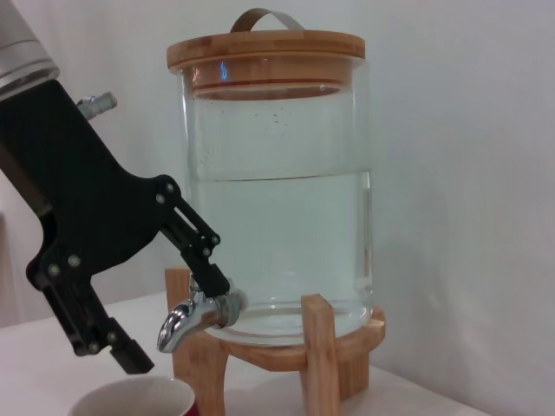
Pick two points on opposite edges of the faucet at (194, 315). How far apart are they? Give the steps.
Actual size ≈ 6.7 cm
Opposite edges: (158, 332), (244, 294)
Size in pixels = √((244 - 158)² + (332 - 294)²) = 94 px
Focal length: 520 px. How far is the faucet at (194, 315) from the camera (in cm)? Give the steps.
Depth = focal length · actual size / size in pixels = 520 · 6.7 / 94 = 37.1 cm
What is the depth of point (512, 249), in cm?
45.7
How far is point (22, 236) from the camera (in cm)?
148.9
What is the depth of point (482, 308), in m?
0.489
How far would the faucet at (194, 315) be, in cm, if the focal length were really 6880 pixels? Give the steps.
Depth = focal length · actual size / size in pixels = 6880 · 6.7 / 94 = 490.4 cm
